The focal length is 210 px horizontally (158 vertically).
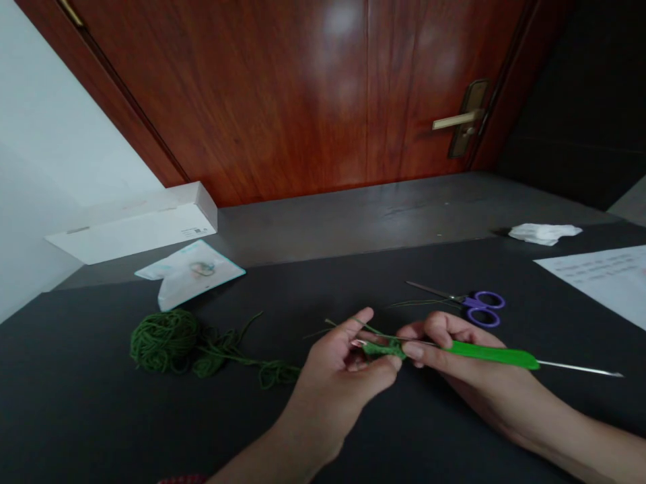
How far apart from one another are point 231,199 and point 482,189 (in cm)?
77.8

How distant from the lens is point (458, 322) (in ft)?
0.685

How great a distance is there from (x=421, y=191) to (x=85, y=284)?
0.912 metres

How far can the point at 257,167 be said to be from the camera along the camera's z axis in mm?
661

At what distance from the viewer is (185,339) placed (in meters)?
0.281

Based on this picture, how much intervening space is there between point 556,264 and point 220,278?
572 millimetres

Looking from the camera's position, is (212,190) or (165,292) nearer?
(165,292)

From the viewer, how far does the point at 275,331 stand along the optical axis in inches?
12.09

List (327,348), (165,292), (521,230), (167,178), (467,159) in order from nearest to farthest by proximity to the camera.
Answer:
1. (327,348)
2. (165,292)
3. (521,230)
4. (167,178)
5. (467,159)

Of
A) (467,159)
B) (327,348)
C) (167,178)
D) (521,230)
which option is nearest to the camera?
(327,348)

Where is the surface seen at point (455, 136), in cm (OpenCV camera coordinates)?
(38.6, -41.4, 65.2)

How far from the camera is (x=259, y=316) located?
1.068 ft

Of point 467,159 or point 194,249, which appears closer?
point 194,249

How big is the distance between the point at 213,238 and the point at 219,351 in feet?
1.293

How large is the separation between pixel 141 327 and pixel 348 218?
0.482 meters

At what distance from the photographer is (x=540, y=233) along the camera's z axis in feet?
1.309

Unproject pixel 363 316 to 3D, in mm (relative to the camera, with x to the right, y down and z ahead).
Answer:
(42, 106, 236)

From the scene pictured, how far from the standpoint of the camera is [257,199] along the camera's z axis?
761 mm

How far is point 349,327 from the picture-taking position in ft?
0.698

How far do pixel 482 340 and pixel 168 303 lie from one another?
0.439 meters

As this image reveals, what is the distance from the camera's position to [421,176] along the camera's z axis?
30.28 inches

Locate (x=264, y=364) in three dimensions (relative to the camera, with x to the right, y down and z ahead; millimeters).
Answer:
(-73, 198, 260)

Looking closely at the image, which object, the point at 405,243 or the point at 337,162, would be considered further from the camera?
the point at 337,162
